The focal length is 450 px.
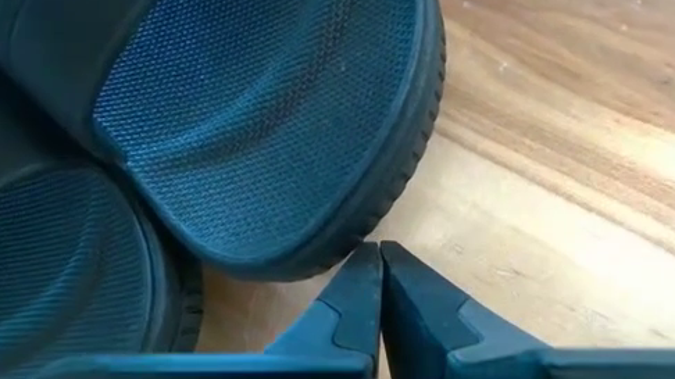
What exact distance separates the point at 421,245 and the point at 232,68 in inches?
2.66

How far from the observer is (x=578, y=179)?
0.376 ft

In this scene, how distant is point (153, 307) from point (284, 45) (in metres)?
0.070

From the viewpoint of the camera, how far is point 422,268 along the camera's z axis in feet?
0.286

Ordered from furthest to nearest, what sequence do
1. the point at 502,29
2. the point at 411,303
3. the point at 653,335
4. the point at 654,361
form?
the point at 502,29, the point at 653,335, the point at 411,303, the point at 654,361

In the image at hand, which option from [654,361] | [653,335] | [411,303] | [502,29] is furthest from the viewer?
[502,29]

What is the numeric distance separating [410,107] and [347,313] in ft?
0.149

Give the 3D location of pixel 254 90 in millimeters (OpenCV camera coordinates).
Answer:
(-19, -23, 103)

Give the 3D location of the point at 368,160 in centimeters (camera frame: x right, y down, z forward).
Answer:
(0.7, -0.6, 9.5)

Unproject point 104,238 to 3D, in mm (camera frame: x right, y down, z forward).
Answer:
(-60, 12, 116)

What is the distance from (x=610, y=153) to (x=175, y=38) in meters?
0.112

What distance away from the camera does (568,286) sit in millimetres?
111

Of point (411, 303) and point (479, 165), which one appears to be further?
point (479, 165)

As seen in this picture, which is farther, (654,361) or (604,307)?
(604,307)

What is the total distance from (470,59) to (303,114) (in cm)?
5.8

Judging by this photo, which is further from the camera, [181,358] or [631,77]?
[631,77]

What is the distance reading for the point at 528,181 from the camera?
0.118 metres

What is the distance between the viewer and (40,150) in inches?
4.73

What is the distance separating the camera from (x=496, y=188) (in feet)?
0.396

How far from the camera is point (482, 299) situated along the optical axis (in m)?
0.118

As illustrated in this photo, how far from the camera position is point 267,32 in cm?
10.3

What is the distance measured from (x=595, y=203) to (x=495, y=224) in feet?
0.081

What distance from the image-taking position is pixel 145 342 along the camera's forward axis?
0.108 metres
